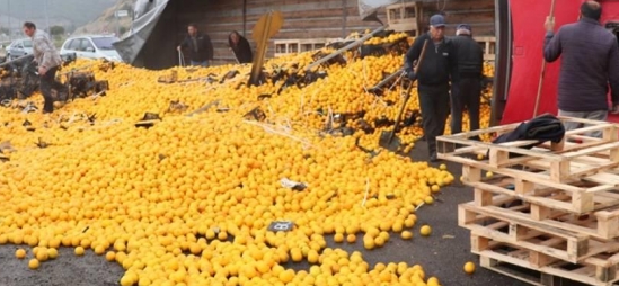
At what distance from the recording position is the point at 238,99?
42.0 feet

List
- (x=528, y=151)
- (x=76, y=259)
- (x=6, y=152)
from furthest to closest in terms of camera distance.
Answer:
(x=6, y=152) > (x=76, y=259) > (x=528, y=151)

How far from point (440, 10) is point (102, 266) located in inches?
350

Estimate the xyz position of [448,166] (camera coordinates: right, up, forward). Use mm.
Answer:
(1876, -313, 9468)

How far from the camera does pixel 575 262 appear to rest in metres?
4.79

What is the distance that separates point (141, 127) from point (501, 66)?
5.24 meters

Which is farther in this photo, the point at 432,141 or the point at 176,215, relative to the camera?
the point at 432,141

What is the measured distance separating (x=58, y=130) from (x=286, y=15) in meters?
7.76

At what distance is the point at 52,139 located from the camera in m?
11.9

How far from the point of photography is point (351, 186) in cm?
826

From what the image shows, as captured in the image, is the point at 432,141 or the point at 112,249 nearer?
the point at 112,249

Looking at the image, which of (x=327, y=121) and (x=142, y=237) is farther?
(x=327, y=121)

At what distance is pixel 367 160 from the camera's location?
9414 millimetres

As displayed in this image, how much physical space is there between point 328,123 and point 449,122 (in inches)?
74.0

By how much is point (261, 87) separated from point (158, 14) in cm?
740

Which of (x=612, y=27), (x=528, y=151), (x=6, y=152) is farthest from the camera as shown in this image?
(x=6, y=152)

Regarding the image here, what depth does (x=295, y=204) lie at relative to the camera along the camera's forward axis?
7.74 metres

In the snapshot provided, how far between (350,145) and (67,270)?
4522 mm

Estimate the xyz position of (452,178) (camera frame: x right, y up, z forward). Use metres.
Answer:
(1.79, -0.45, 8.76)

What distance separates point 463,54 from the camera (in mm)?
9491

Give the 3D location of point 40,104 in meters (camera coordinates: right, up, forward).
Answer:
(-6.03, 0.88, 16.44)

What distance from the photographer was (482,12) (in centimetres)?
1311

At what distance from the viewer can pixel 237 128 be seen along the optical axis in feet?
33.5
